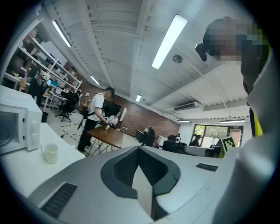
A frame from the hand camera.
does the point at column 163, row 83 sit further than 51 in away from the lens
yes

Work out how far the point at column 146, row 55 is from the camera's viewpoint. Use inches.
Its depth is about 60.1 in.

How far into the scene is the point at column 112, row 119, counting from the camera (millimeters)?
Approximately 3171 mm.

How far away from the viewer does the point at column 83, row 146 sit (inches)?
About 45.2 in from the camera.

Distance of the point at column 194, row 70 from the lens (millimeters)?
Roughly 1315 mm from the viewpoint.

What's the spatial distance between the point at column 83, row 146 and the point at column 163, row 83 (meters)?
roughly 3.222 m

